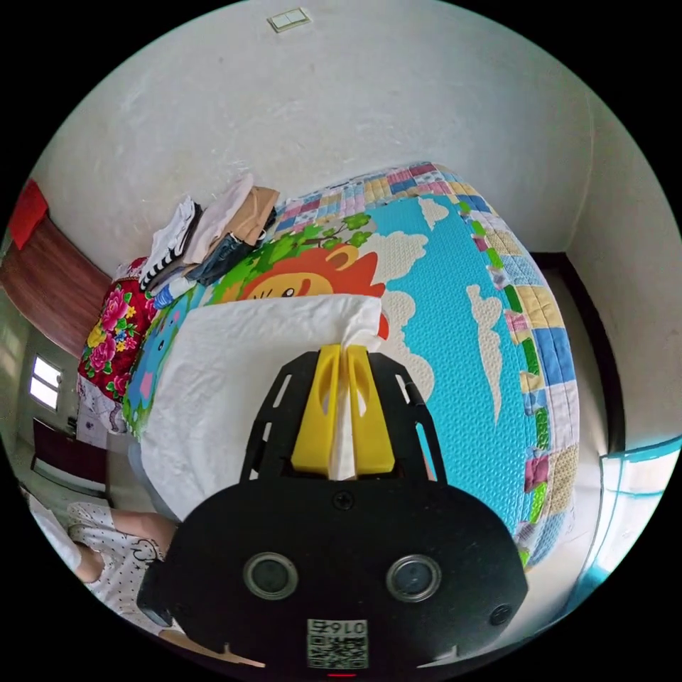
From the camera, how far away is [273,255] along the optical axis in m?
0.67

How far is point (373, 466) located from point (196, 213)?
1.43 m

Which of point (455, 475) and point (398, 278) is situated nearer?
point (455, 475)

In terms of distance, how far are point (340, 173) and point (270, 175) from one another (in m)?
0.37

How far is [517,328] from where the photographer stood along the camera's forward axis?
26.8 centimetres

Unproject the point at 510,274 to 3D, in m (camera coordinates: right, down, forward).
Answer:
(0.346, -0.153, 0.312)

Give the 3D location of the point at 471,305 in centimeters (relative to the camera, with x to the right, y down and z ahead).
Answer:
(23.3, -7.9, 31.6)

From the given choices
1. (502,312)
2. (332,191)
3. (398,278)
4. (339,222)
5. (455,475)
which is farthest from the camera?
(332,191)

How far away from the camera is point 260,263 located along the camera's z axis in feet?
2.24

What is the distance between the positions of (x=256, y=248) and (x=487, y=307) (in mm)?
871

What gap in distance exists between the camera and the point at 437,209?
0.46m

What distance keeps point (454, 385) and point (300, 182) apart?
1141mm

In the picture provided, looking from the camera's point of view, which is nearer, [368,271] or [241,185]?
[368,271]

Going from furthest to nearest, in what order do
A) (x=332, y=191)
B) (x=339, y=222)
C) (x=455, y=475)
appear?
(x=332, y=191) > (x=339, y=222) > (x=455, y=475)

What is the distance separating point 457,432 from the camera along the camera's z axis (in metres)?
0.24

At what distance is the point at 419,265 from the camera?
0.40 meters

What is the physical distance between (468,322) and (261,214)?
0.91 metres

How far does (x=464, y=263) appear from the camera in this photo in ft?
1.17

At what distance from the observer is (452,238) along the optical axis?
397 mm

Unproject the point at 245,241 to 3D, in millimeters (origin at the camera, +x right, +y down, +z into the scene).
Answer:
(-386, -420, 671)

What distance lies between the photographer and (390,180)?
0.67 meters

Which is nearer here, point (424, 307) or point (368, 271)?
point (424, 307)

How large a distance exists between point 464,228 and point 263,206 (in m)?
0.84
